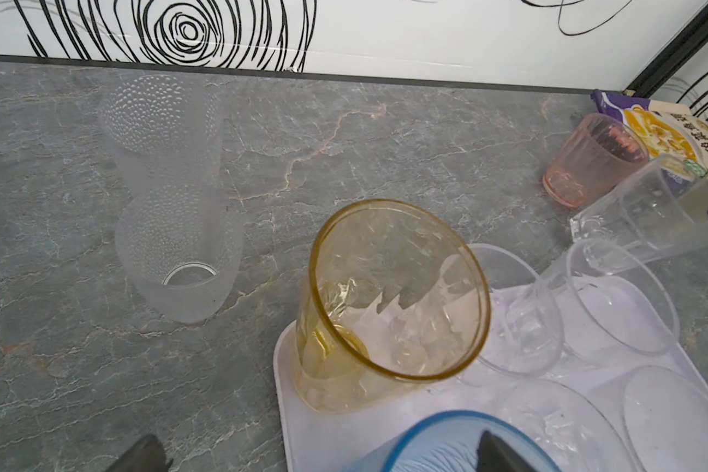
How much approach distance remains between the fingertips and the tray at (326, 442)?
=> roughly 4.1 inches
Sideways, where's the tray at (326, 442) compared to the fingertips?
=> 0.2 inches right
